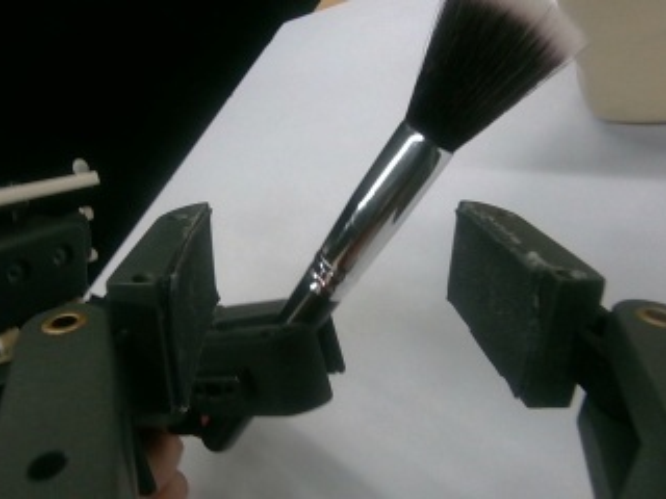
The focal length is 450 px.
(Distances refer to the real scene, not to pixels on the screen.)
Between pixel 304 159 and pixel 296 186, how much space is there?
2.8cm

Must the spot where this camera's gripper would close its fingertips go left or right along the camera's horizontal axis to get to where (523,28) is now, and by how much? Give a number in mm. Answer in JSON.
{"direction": "right", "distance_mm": 31}

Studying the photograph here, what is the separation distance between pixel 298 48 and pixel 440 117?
17.52 inches

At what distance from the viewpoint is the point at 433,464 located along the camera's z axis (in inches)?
7.37

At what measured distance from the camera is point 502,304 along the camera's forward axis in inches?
3.31

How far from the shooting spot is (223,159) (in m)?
0.442

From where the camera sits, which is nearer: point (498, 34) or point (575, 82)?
point (498, 34)

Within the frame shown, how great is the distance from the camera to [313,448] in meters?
0.221

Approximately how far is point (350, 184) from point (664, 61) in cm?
18.0

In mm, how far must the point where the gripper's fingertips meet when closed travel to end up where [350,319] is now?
143

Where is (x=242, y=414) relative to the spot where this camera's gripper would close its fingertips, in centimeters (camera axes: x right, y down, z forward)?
(-2.5, 3.8, 0.8)

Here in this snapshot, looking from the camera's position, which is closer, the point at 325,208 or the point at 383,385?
the point at 383,385

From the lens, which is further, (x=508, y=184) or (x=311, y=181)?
(x=311, y=181)

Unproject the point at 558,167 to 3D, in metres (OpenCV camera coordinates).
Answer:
(0.112, -0.041, 0.233)

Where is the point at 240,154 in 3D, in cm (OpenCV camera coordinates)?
(-8.9, -9.1, 43.0)

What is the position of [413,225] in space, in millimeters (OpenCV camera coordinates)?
(46, -14, 265)

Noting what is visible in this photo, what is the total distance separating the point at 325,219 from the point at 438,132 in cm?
22.0

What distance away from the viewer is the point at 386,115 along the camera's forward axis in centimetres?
33.9

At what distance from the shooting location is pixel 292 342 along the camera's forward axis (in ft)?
0.370

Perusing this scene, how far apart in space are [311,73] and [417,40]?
4.48 inches

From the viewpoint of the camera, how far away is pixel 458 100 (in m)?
0.088

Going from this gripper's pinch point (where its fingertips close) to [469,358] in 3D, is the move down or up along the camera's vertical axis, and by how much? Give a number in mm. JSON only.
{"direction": "down", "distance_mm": 42}

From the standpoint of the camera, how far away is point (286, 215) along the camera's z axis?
1.113 ft

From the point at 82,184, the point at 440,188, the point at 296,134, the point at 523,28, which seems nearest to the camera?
the point at 523,28

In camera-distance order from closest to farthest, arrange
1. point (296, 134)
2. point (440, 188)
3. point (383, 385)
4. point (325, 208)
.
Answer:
1. point (383, 385)
2. point (440, 188)
3. point (325, 208)
4. point (296, 134)

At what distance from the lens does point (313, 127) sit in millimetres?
386

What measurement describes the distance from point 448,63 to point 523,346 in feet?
0.172
